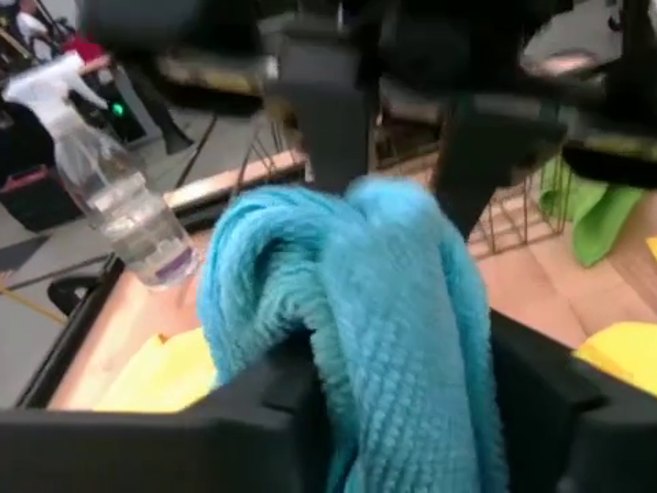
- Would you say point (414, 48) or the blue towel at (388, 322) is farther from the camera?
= point (414, 48)
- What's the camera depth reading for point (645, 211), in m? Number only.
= 0.365
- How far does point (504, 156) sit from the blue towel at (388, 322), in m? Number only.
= 0.072
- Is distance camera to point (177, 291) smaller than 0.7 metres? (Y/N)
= Y.
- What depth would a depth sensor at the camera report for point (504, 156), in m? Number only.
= 0.120
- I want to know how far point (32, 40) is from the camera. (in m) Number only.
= 3.930
